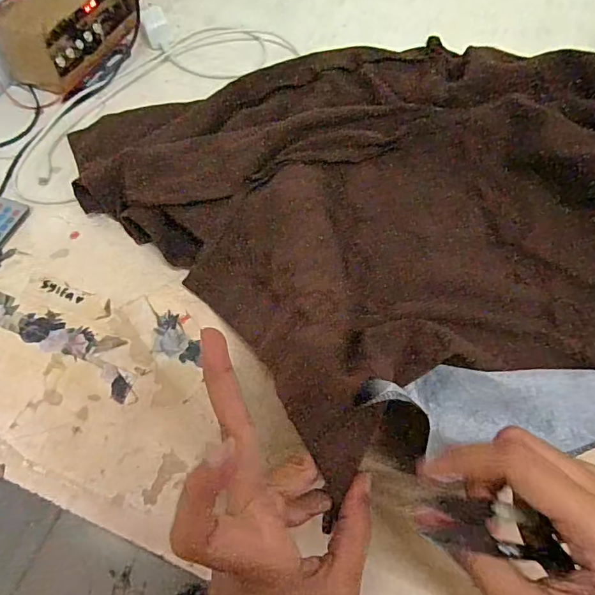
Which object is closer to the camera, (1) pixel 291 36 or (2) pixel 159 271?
(2) pixel 159 271

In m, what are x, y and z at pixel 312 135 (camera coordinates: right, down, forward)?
(0.014, -0.156, 0.459)

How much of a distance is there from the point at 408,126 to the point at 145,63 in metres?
0.337

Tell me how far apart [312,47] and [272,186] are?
25.8 centimetres

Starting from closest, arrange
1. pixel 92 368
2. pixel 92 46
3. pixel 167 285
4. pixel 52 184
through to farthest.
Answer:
pixel 92 368, pixel 167 285, pixel 52 184, pixel 92 46

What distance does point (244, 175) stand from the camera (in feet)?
1.414

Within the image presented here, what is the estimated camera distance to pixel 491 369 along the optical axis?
359mm

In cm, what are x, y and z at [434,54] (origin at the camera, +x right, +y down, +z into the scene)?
(14.0, -24.9, 49.0)

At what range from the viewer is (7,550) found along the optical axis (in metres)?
0.916

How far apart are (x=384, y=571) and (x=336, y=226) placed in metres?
0.270

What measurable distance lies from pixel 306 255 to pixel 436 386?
150 millimetres

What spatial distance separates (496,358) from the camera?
14.40 inches

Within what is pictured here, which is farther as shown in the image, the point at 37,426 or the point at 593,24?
the point at 593,24

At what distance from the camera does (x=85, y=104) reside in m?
0.537

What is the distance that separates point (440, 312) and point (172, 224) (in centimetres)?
23.9

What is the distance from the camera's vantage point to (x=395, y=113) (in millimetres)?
468

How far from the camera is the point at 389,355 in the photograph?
37.6cm

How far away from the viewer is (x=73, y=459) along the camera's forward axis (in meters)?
0.356

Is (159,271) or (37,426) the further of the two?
(159,271)

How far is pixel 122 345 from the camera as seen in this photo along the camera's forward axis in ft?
1.313

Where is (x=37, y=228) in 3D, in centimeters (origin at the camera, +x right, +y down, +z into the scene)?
(-25.3, -6.8, 45.4)

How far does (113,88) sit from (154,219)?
24.2 centimetres

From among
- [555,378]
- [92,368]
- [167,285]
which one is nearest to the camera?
[555,378]
